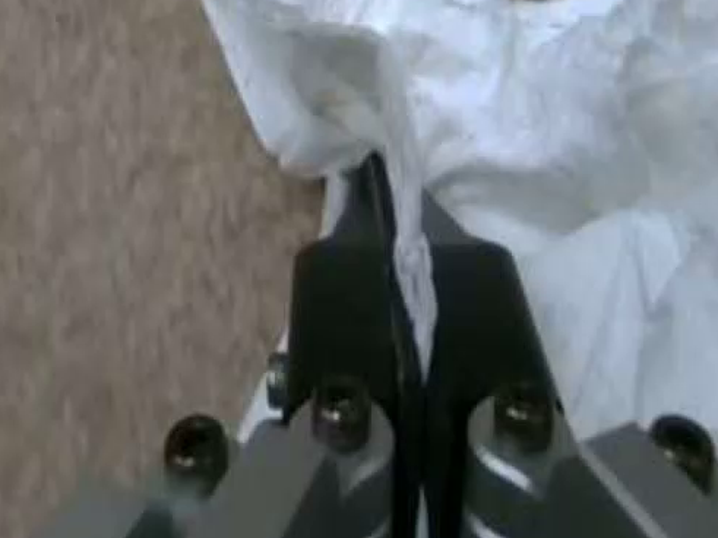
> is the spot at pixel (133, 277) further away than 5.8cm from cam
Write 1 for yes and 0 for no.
1
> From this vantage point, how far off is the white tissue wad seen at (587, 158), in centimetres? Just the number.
13.1
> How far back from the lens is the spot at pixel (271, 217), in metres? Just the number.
0.127
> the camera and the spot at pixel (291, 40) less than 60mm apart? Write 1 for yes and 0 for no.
0
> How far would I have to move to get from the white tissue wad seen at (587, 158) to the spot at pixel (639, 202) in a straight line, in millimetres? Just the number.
13
